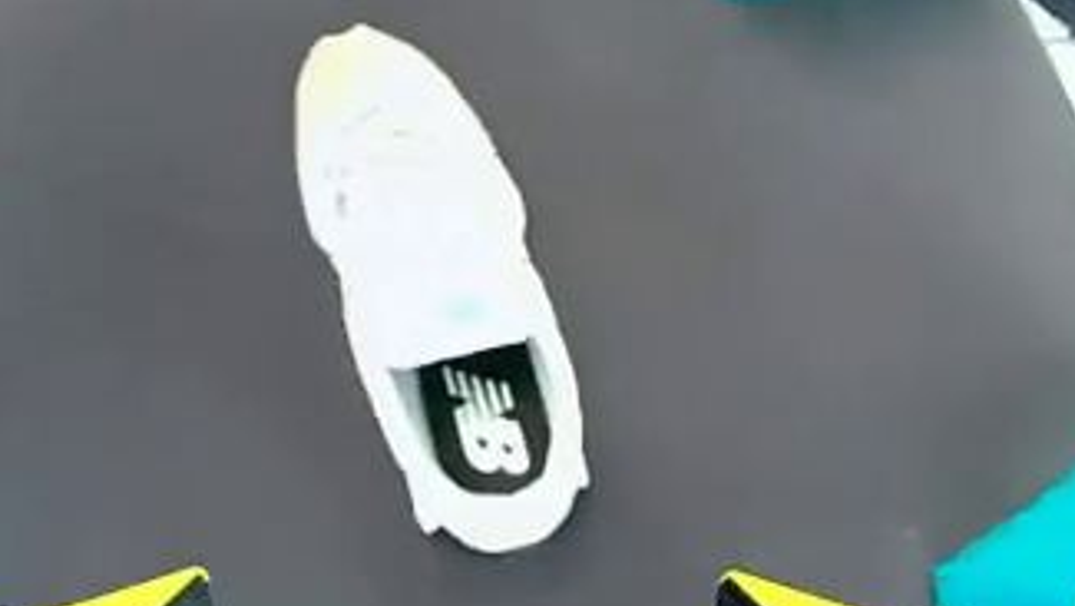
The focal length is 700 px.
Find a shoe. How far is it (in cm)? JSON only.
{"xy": [408, 193], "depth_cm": 29.8}
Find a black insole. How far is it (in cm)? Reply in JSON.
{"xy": [491, 428], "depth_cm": 34.2}
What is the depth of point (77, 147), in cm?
40.8
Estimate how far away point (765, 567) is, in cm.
36.6
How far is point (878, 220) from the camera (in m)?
0.399
